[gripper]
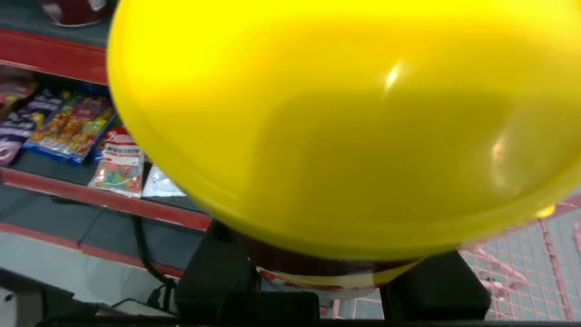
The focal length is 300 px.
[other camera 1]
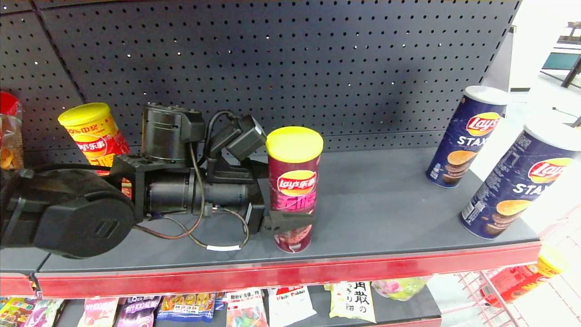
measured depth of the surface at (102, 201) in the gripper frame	710 millimetres.
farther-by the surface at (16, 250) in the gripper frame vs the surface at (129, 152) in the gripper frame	375 millimetres.
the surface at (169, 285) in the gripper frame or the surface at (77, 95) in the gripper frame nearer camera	The surface at (77, 95) in the gripper frame.
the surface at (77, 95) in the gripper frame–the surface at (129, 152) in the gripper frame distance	260 millimetres.
